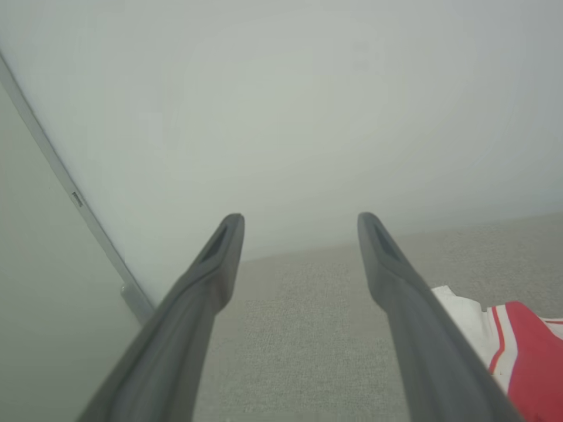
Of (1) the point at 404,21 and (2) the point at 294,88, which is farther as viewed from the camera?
(2) the point at 294,88

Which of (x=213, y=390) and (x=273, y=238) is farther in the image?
(x=273, y=238)

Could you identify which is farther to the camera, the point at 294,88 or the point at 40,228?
the point at 40,228

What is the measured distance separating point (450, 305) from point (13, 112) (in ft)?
2.873

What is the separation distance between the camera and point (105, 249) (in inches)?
31.76

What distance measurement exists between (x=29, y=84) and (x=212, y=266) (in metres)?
0.828

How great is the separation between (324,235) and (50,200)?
0.628 m

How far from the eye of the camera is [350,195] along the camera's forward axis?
603 mm

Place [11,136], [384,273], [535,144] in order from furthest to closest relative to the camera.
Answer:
[11,136] > [535,144] > [384,273]

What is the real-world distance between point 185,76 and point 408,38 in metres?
0.416

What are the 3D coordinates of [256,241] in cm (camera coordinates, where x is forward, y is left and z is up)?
(71.4, 6.1, -7.3)

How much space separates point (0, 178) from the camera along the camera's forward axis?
59.4cm

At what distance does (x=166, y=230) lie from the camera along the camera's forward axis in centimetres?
76.3

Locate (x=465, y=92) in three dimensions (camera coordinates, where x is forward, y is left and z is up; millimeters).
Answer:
(465, -323, 209)

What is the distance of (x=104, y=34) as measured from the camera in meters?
0.564

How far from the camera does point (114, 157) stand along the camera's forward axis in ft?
2.263

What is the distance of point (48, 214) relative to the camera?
679mm

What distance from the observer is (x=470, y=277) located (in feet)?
1.015

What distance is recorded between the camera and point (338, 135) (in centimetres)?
55.2

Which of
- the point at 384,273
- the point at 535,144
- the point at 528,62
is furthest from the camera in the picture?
the point at 535,144

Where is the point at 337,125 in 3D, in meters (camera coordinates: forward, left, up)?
(0.543, -0.107, 0.166)

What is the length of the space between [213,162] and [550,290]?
59.7 cm

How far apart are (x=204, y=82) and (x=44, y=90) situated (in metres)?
0.376
